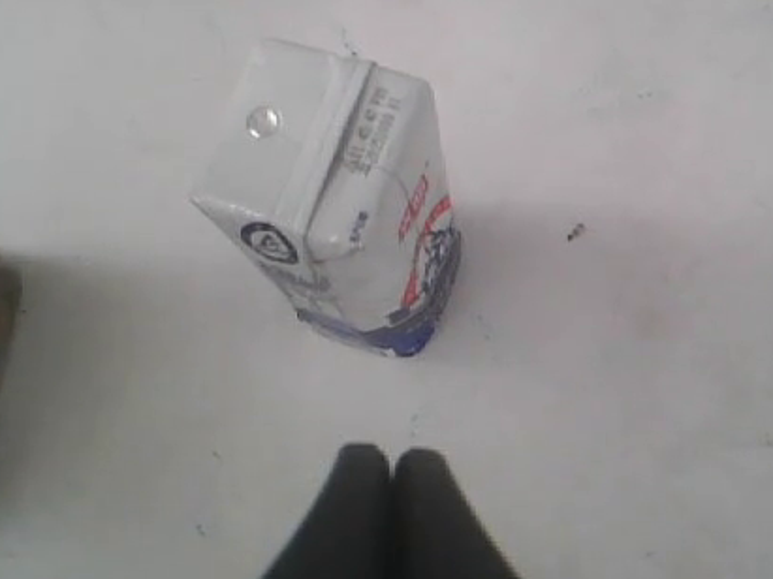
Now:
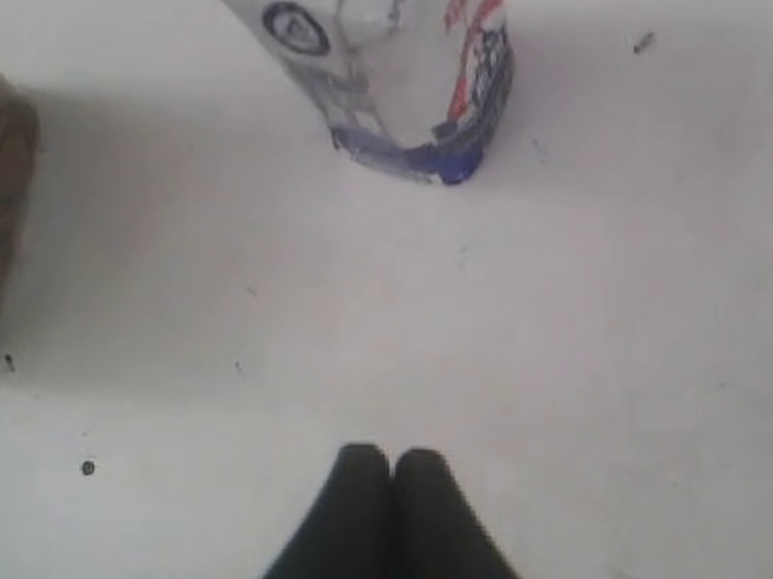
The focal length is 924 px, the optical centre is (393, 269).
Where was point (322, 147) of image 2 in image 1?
[286, 319]
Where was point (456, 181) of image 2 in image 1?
[408, 354]
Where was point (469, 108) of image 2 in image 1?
[420, 296]
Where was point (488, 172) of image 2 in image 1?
[438, 343]
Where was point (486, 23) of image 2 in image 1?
[435, 225]
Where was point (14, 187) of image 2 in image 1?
out of view
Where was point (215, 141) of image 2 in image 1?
[187, 309]
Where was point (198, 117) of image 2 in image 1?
[172, 286]
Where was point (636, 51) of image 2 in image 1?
[569, 239]
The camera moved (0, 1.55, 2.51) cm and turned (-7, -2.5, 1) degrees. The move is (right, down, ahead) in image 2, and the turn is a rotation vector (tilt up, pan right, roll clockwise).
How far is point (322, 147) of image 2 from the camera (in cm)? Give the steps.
In image 1: (286, 319)
Lens distortion: small
With the camera's turn undone = (286, 319) rotated by (7, 2.5, -1) degrees = (327, 207)
Shift in y = 207 - 147 = 60 px
Pixels from centre = 207 - 269 = -62 px
Depth = (focal length * move down - pixels from centre * move ahead) / shift = (924 * 1.55 - (-62) * 2.51) / 60 = (1432.2 - (-155.62)) / 60 = 1587.82 / 60 = 26.5 cm
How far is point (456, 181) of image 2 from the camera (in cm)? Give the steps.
In image 1: (408, 354)
Lens distortion: small
With the camera's turn undone = (408, 354) rotated by (7, 2.5, -1) degrees = (449, 240)
Shift in y = 240 - 181 = 59 px
Pixels from centre = 240 - 269 = -29 px
Depth = (focal length * move down - pixels from centre * move ahead) / shift = (924 * 1.55 - (-29) * 2.51) / 59 = (1432.2 - (-72.79)) / 59 = 1504.99 / 59 = 25.5 cm
